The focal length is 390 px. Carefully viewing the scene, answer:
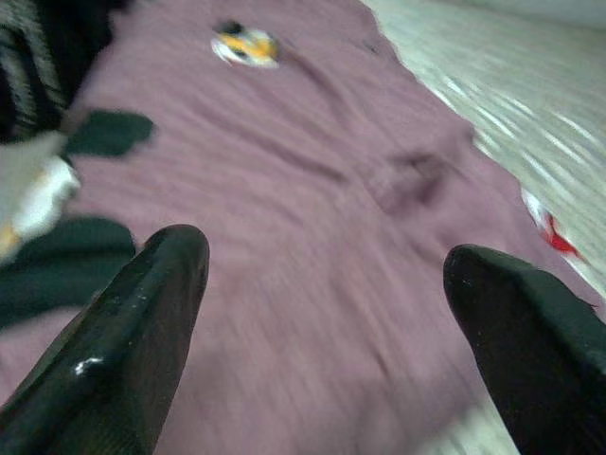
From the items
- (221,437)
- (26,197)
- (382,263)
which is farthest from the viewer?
(26,197)

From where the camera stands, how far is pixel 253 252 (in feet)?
0.734

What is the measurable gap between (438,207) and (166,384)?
0.213 metres

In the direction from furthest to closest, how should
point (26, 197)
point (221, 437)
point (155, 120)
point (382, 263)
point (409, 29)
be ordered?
point (409, 29) → point (155, 120) → point (26, 197) → point (382, 263) → point (221, 437)

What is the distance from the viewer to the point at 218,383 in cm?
12.6

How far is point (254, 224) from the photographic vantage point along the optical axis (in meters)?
0.243

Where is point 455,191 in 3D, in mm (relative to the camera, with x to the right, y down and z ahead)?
(102, -25, 263)

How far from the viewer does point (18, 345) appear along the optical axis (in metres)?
0.160

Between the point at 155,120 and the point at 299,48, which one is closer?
the point at 155,120

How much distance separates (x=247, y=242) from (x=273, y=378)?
0.367 ft

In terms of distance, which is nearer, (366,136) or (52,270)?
(52,270)

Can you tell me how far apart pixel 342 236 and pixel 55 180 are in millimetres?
201

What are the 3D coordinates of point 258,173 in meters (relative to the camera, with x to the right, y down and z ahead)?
(-0.037, -0.039, 0.286)

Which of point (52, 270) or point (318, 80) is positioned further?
point (318, 80)

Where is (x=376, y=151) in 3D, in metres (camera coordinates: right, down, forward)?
(0.062, -0.068, 0.343)

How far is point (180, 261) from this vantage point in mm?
81

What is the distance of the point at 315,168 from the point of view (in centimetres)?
30.6

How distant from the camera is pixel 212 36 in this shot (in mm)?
501

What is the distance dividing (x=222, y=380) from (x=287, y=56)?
449 mm

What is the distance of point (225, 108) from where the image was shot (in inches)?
14.01

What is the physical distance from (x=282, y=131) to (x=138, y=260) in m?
0.281

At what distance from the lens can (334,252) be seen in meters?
0.182

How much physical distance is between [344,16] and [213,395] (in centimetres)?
70.7
